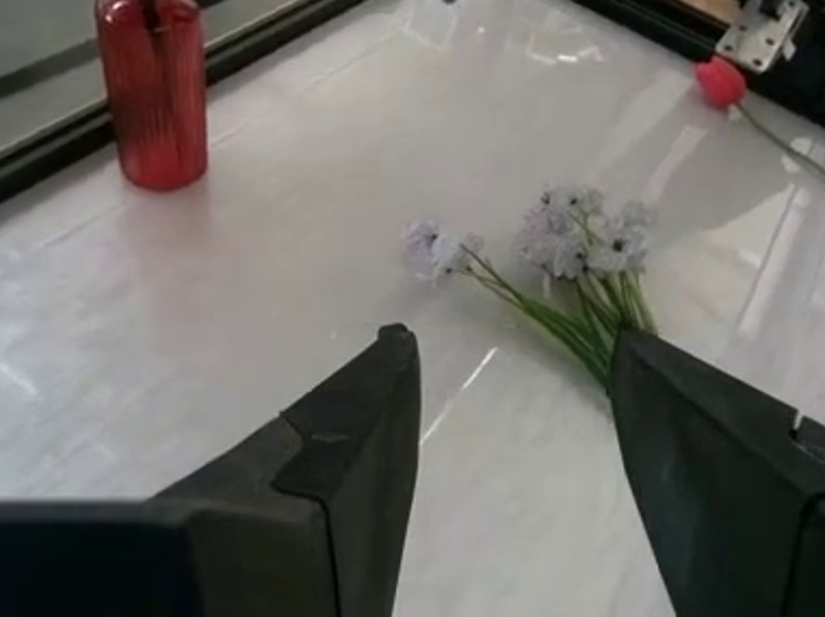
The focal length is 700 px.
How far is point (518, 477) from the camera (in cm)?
35.5
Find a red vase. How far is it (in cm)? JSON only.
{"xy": [143, 11], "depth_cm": 34.1}
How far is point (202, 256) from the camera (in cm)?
40.4
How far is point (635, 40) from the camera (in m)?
0.679
